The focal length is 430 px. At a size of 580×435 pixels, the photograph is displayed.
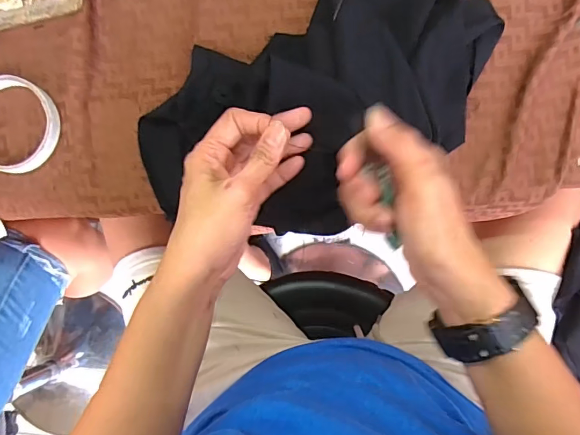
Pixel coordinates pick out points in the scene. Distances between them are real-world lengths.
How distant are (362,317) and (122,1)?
1.493 feet

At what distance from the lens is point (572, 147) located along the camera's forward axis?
0.374m

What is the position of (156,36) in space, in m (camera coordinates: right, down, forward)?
(-0.122, -0.165, 0.409)

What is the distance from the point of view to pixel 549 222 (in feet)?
1.561

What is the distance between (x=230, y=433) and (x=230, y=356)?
15.9 centimetres

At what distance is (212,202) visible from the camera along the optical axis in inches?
11.30

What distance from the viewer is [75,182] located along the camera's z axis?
39.8 cm

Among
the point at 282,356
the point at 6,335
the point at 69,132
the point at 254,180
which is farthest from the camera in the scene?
the point at 6,335

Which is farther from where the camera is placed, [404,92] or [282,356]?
[282,356]

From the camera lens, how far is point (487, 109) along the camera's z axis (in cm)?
38.5

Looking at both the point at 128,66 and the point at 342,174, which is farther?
the point at 128,66

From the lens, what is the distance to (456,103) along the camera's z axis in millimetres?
372

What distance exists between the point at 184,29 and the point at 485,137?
28.8cm

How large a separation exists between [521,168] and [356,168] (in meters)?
0.174

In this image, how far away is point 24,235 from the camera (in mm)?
617

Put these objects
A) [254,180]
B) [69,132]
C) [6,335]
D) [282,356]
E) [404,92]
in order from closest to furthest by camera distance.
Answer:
[254,180]
[404,92]
[69,132]
[282,356]
[6,335]

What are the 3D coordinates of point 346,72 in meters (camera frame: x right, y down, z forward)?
(0.047, -0.118, 0.361)

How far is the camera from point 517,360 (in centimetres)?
27.0

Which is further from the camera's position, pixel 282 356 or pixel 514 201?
pixel 282 356

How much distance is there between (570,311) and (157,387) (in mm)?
443

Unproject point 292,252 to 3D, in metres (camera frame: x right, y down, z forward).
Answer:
(0.008, 0.087, 1.037)

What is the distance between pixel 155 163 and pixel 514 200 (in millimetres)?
327

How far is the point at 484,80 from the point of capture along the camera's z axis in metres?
0.388
